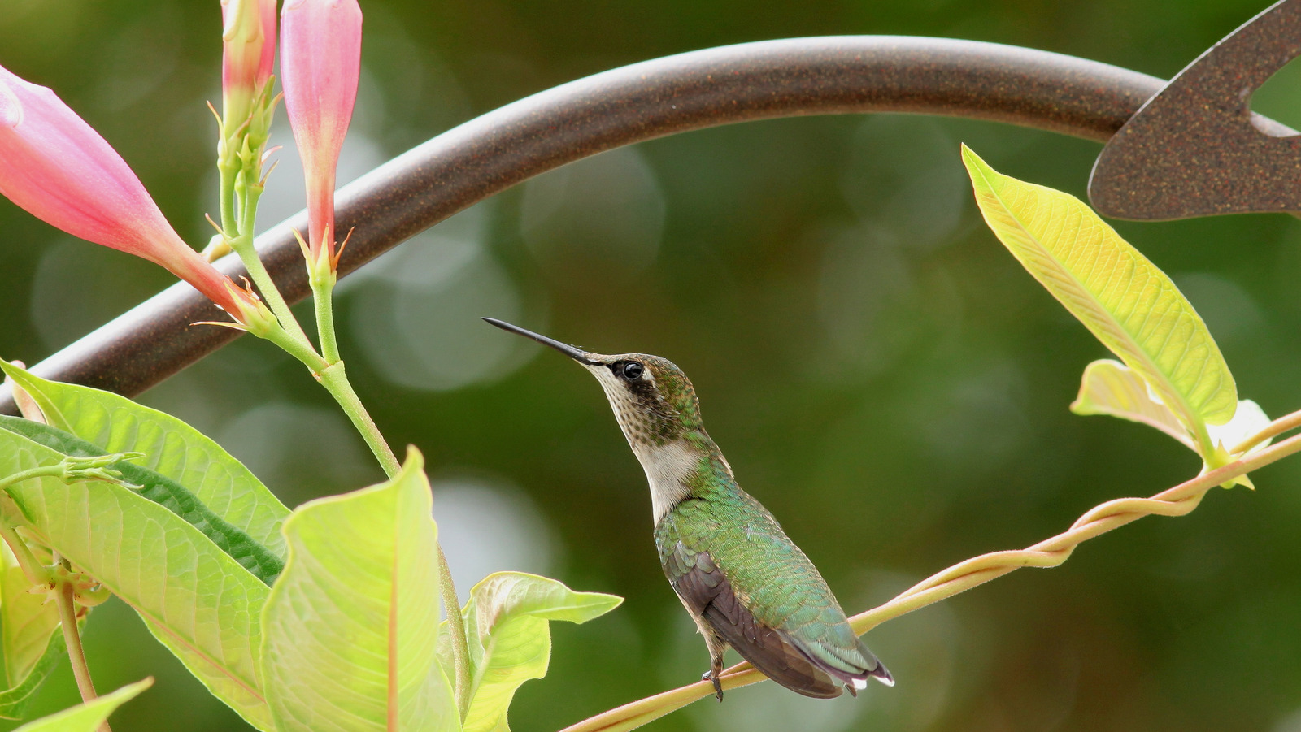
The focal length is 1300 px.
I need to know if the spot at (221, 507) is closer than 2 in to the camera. no
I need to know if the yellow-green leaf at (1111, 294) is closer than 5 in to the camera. no
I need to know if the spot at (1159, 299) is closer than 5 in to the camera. no
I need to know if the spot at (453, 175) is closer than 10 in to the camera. yes
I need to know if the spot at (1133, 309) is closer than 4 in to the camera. no
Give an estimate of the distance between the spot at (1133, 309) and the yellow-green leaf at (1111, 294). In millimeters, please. 4
